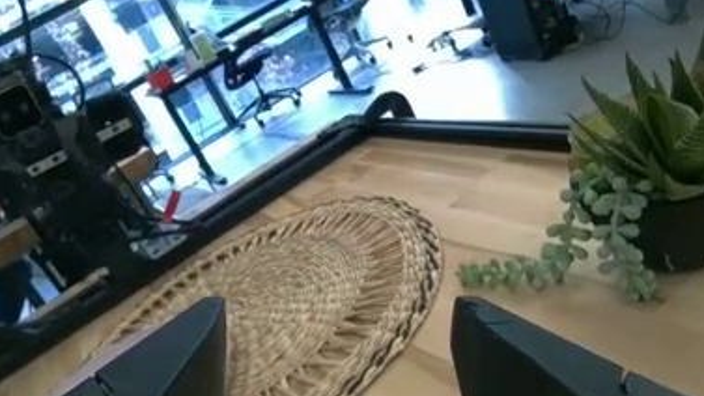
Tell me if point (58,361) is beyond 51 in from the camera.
no
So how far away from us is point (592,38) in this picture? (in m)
3.289 m
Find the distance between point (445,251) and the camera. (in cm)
48.2 cm
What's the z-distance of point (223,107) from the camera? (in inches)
169.1 in
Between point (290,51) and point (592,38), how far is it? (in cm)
211.2 cm
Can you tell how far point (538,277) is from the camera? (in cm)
39.3 cm
